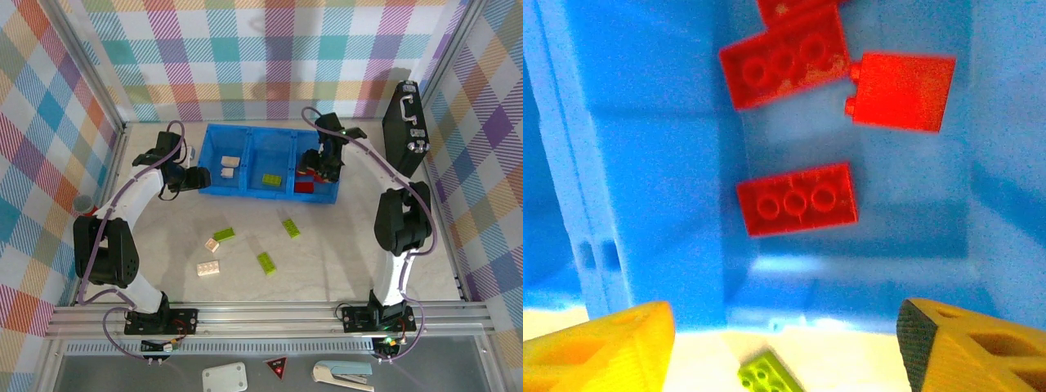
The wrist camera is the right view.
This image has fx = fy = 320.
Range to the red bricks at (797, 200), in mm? 179 mm
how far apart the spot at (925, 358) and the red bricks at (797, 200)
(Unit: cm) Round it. 11 cm
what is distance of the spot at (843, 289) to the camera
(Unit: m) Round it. 0.18 m
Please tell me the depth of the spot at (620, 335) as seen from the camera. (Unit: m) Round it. 0.07 m
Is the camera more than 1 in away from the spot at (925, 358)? yep
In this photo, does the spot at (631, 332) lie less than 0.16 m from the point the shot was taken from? yep
